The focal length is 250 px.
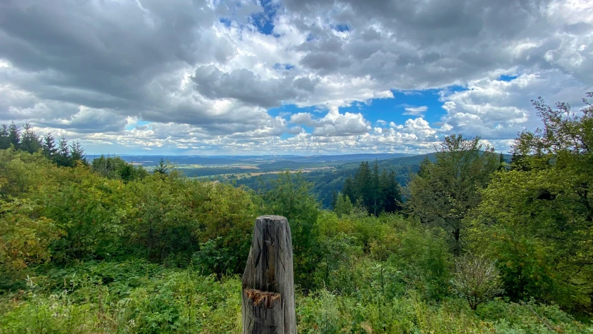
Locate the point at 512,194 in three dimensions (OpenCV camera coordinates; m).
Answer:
(9.97, 1.28, 11.55)

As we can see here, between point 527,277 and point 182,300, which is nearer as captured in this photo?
point 182,300

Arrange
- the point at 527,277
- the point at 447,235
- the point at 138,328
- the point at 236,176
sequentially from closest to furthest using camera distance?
the point at 138,328 < the point at 527,277 < the point at 236,176 < the point at 447,235

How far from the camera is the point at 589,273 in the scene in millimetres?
9528

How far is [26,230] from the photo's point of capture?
6.43 metres

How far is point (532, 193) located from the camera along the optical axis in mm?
10974

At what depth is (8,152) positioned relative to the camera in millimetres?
21070

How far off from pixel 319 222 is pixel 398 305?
447 centimetres

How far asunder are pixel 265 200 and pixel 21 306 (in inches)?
239

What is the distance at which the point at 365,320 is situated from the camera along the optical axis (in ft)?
14.7

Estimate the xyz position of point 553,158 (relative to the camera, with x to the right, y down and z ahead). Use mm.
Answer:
(11404, -385, 11091)

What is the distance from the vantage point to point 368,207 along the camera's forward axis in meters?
53.2

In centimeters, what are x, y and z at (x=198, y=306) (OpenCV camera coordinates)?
(-214, 305, 554)

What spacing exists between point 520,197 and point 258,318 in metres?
14.2

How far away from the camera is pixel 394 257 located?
10703 millimetres

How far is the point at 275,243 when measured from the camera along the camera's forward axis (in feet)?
5.86

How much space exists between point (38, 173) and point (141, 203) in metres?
11.1

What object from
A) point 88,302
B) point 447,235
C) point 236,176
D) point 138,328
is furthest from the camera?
point 447,235

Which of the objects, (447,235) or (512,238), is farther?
(447,235)

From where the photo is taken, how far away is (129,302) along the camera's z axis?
16.2 ft

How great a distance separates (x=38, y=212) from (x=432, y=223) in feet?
69.2

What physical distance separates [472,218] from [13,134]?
63.8 metres

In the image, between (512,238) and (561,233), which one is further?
(561,233)
